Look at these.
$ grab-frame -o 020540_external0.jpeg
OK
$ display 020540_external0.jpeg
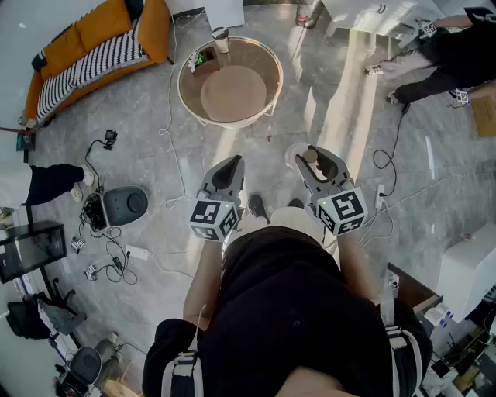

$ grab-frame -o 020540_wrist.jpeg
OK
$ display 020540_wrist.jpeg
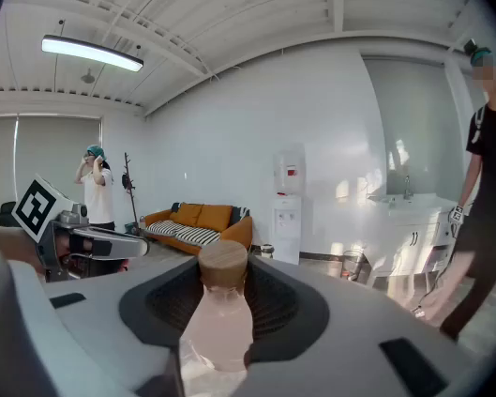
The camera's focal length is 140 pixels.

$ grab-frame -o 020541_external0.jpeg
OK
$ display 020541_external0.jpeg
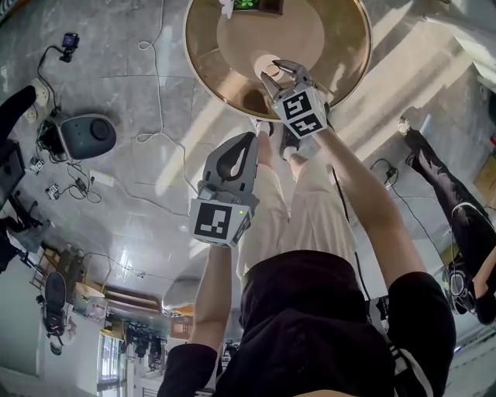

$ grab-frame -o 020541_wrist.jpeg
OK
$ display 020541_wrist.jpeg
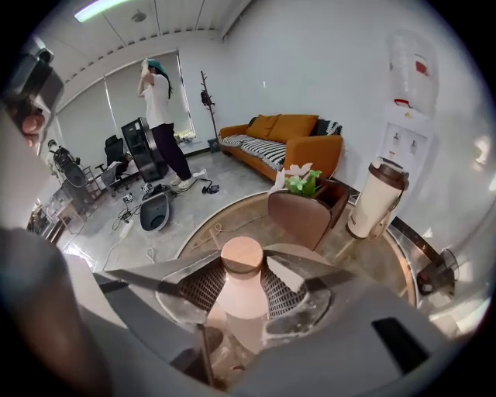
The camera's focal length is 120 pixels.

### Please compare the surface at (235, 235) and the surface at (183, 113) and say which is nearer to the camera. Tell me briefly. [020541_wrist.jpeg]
Going with the surface at (235, 235).

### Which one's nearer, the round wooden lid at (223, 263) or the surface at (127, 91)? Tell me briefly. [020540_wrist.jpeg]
The round wooden lid at (223, 263) is nearer the lens.

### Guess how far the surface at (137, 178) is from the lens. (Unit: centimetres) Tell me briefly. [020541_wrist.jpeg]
Depth: 206 cm.

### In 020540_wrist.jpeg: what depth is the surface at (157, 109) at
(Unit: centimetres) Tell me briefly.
Looks like 246 cm.

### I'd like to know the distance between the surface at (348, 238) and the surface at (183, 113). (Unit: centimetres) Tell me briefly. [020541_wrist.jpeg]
~328 cm

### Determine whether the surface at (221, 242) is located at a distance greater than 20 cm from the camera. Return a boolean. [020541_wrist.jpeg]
True

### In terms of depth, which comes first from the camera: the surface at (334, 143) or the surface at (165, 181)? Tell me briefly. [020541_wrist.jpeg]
The surface at (334, 143).

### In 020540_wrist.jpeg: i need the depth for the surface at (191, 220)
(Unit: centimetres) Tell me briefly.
207 cm from the camera.

